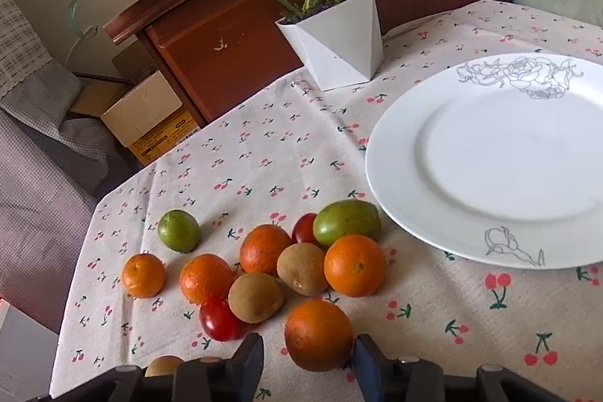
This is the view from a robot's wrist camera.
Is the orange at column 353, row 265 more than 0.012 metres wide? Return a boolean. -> true
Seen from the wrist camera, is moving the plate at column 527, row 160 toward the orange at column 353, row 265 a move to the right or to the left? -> left
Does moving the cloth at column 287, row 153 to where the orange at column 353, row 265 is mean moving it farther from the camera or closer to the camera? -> closer
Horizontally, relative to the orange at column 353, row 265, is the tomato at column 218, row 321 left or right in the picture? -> left
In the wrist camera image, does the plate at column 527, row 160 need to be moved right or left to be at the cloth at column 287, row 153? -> left
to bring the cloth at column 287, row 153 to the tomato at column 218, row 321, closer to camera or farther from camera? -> closer
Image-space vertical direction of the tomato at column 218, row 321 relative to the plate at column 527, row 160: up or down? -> down
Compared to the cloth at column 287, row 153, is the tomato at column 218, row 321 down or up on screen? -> down
